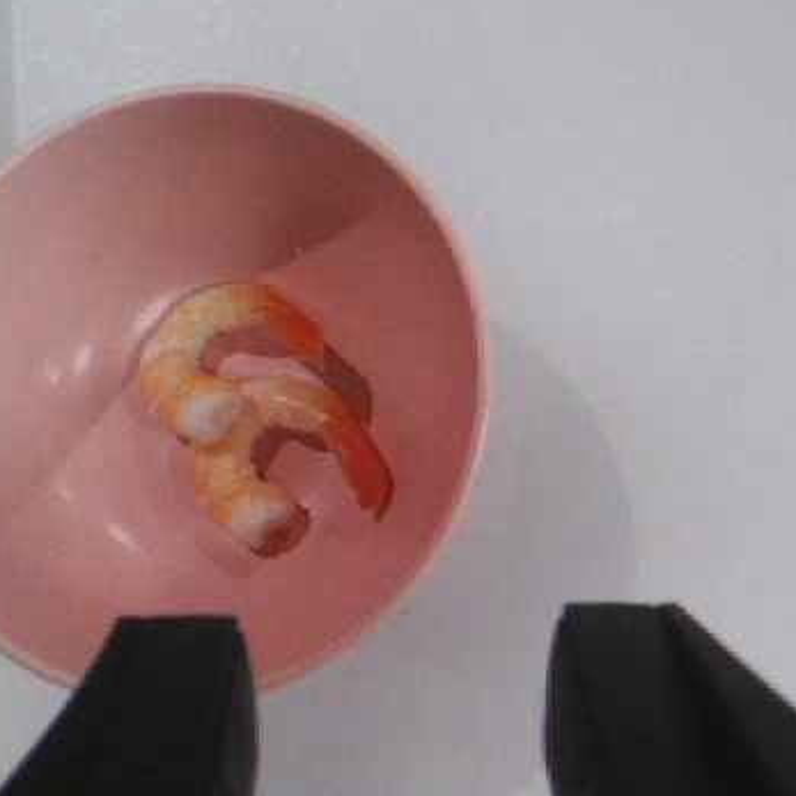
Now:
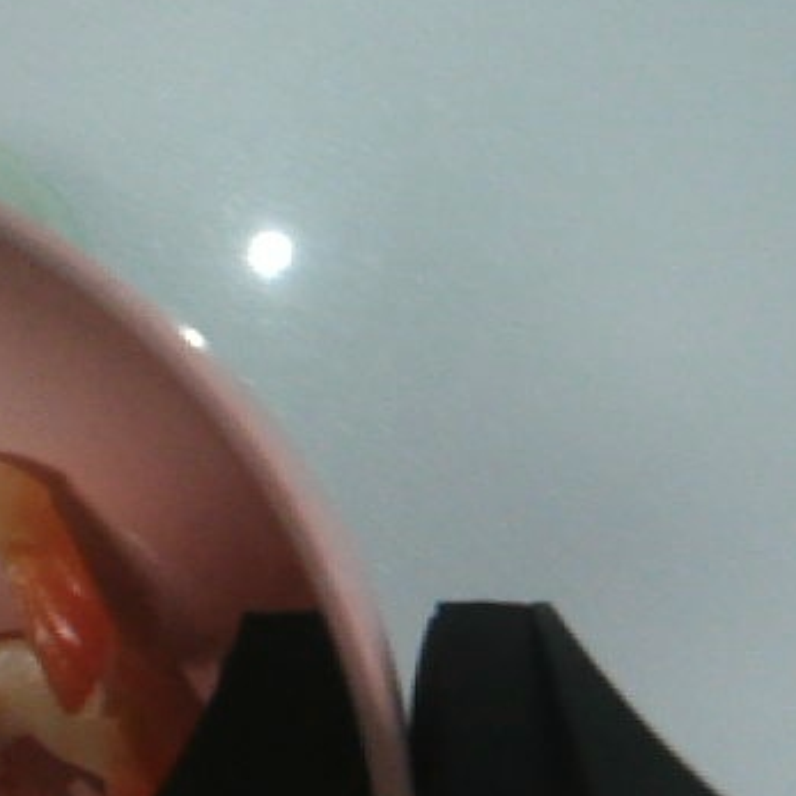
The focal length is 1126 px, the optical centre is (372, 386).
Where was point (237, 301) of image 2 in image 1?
out of view
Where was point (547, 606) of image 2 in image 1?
on the gripper
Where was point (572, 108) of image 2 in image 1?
out of view
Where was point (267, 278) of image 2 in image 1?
out of view
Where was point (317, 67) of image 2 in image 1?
out of view
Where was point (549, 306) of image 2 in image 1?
out of view
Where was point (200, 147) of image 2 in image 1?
out of view
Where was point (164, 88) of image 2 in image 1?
out of view
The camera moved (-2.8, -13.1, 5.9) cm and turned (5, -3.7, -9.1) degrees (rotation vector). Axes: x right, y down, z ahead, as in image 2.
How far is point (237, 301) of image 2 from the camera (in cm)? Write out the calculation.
In image 1: out of view, so can't triangulate
Depth by eye ≈ 30.8 cm
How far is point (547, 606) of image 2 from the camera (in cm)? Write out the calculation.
In image 1: it moves with the camera, so can't triangulate
Depth by eye ≈ 11.0 cm
